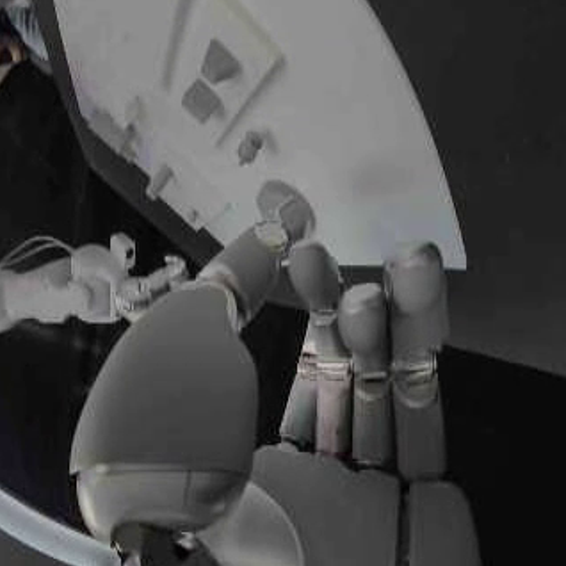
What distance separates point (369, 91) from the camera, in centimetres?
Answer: The depth is 11.2 centimetres.
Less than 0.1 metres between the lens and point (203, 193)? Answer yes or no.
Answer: no
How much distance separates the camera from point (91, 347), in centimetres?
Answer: It's 97.5 centimetres away.
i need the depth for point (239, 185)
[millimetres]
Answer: Around 253 millimetres.
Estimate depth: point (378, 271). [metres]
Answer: I'd say 0.236 metres.
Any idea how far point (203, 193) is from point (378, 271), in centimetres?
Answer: They're about 21.8 centimetres apart.
